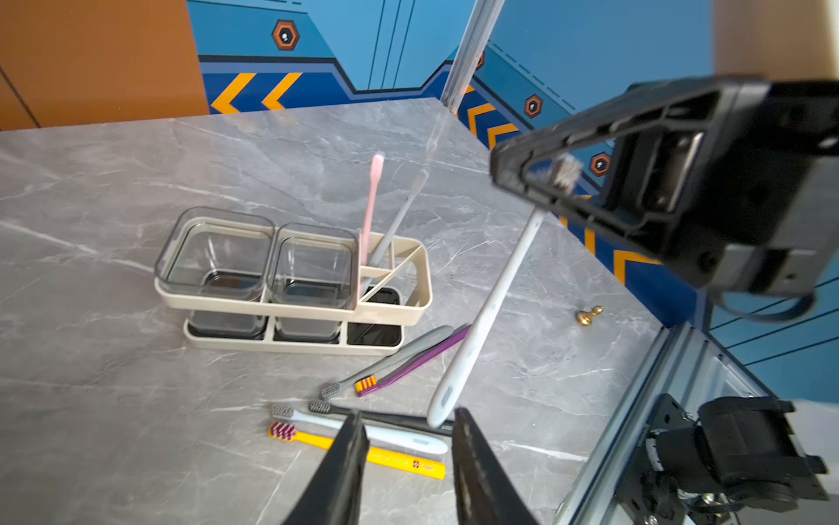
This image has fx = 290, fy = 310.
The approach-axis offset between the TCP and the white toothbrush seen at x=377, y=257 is 0.201 m.
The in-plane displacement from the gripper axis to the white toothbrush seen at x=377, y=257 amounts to 0.034 m left and 0.045 m down.
